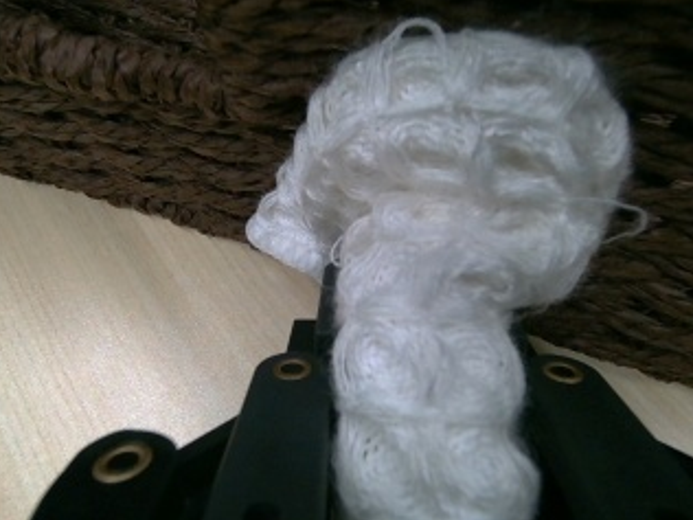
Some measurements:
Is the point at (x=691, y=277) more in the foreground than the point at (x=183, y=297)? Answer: Yes.
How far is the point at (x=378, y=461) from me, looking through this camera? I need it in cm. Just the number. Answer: 6.0
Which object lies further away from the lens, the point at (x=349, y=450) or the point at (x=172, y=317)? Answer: point at (x=172, y=317)
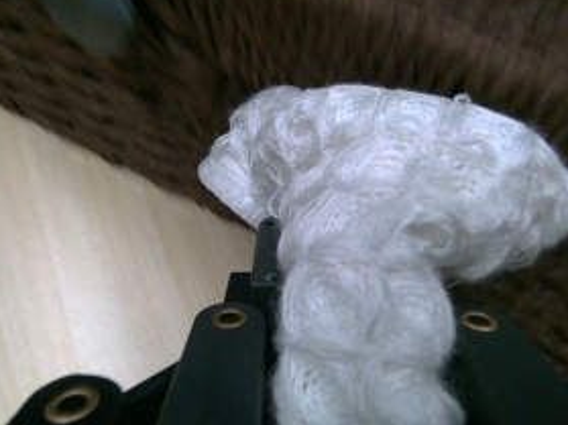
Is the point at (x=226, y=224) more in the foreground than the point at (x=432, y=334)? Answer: No.
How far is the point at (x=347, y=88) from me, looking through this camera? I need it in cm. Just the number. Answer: 6.7
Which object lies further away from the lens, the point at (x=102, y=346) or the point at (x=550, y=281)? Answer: point at (x=102, y=346)
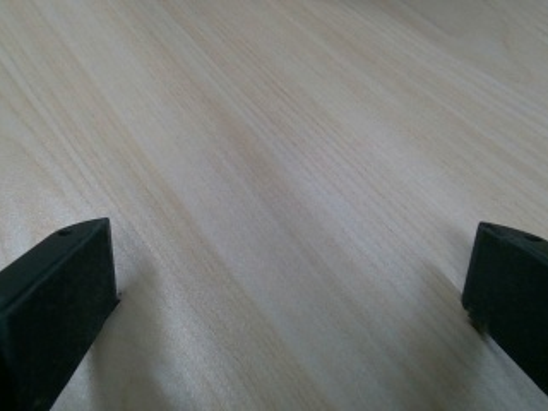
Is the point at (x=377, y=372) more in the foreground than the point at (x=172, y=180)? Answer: Yes.
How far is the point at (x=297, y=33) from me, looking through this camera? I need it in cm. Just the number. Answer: 14.5
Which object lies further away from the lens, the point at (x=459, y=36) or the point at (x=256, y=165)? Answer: point at (x=459, y=36)
